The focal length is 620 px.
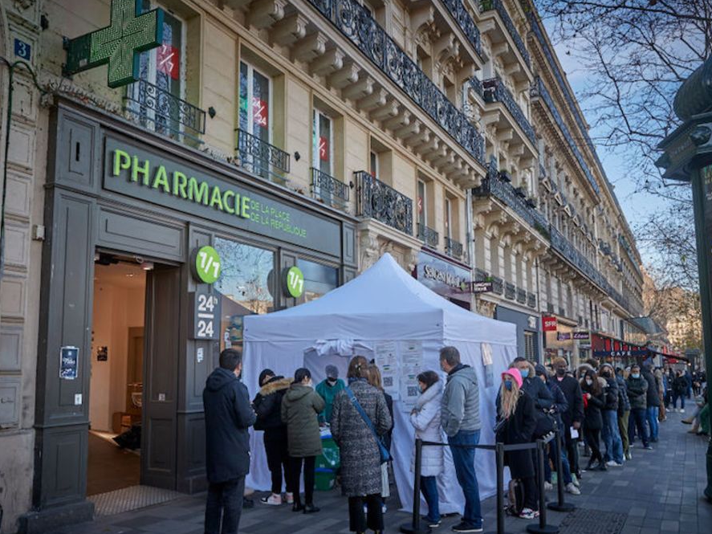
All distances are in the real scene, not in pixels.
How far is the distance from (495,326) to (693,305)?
27.3 meters

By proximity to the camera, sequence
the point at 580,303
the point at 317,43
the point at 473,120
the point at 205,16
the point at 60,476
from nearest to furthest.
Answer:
the point at 60,476, the point at 205,16, the point at 317,43, the point at 473,120, the point at 580,303

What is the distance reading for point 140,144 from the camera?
8.12m

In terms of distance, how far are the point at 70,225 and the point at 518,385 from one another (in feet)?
17.8

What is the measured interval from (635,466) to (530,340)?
15286mm

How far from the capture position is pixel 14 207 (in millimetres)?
6508

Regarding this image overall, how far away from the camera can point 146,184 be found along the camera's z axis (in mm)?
8138

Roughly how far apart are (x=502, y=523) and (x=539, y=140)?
2751 cm

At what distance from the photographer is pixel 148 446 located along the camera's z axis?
28.7 ft

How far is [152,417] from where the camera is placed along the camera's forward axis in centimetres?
872

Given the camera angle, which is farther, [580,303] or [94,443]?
[580,303]

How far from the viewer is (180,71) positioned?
31.0ft

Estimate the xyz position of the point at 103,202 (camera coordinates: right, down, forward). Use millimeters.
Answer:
(-3069, -779, 7541)

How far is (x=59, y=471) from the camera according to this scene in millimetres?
6591

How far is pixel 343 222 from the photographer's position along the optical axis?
1288cm

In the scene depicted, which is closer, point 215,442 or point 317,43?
point 215,442

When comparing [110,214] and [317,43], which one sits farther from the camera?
[317,43]

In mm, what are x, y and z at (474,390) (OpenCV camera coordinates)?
(1289, 1341, 6626)

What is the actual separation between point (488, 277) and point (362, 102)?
8606 mm

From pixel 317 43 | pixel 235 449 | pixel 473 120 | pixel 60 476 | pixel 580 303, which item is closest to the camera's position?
pixel 235 449

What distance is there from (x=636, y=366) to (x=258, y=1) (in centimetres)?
1010

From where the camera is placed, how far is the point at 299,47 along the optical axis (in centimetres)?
1172

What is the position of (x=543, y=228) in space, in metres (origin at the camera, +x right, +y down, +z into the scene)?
(8.38, -1.72, 27.32)
